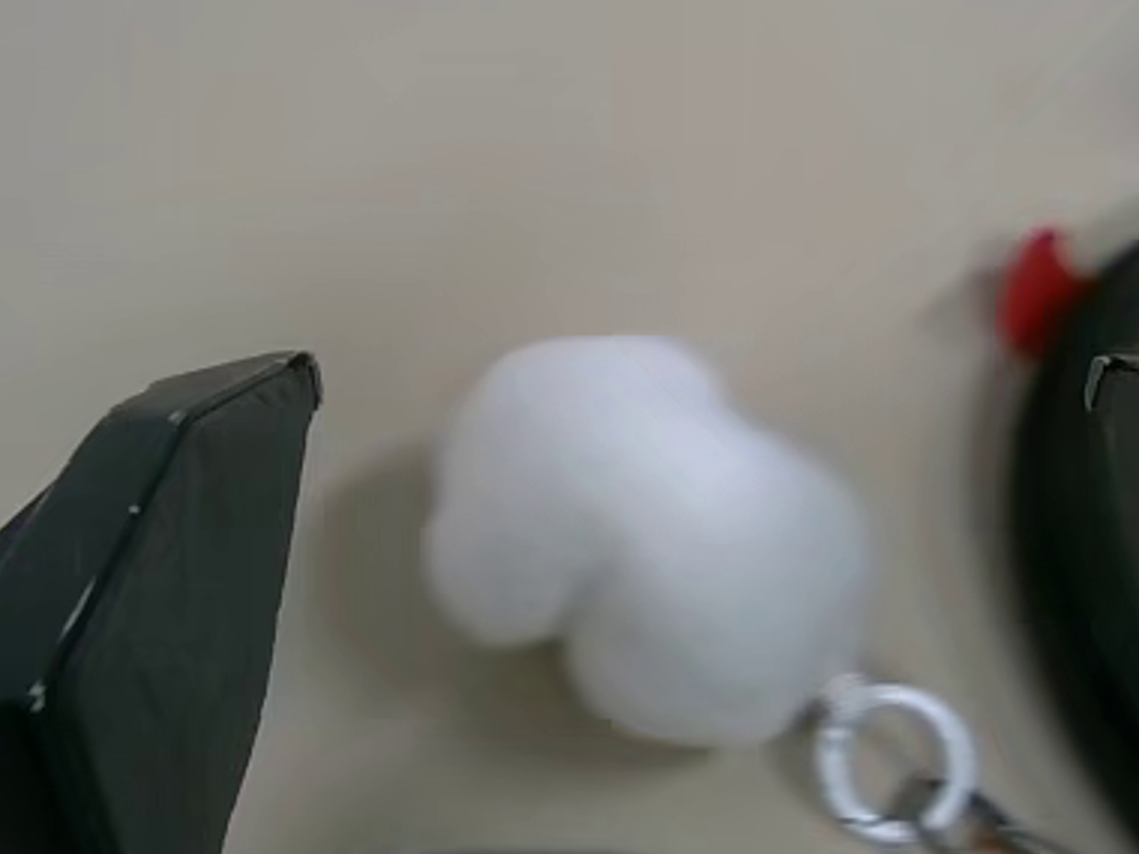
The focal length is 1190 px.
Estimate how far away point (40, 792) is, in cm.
6.1
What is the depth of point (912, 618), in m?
0.19
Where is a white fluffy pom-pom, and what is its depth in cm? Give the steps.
Position in the image: (621, 519)
Edges: (457, 418), (851, 658)
Apparent size = √((851 - 457)² + (658 - 418)²) = 461 px
Real size ≈ 6.7 cm
Depth = focal length × real size / apparent size = 1190 × 6.7 / 461 = 17.3 cm
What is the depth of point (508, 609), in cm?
16.8
